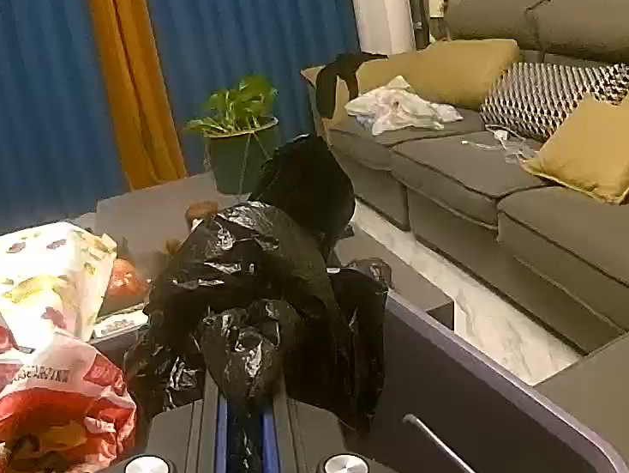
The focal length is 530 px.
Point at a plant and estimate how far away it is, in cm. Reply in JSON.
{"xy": [237, 109], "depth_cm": 130.9}
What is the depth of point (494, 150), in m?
1.672
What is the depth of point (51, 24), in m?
2.746
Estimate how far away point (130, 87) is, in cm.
296.0
